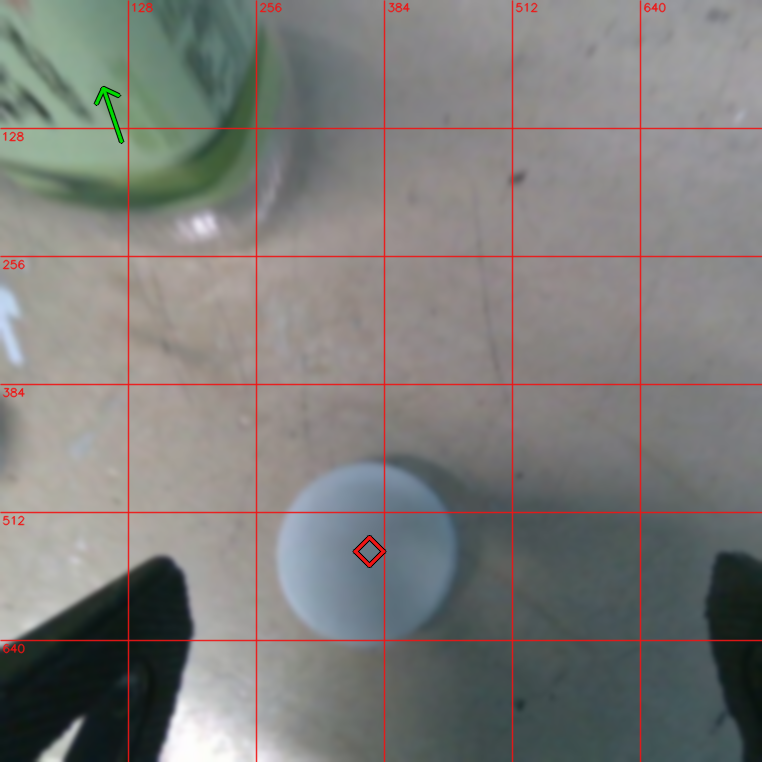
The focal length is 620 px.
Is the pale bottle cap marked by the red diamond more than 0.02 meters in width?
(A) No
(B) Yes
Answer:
B
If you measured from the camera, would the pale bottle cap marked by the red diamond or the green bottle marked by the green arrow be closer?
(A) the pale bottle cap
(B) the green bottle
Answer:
B
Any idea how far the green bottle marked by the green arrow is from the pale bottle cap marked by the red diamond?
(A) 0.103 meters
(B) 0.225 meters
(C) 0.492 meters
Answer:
A
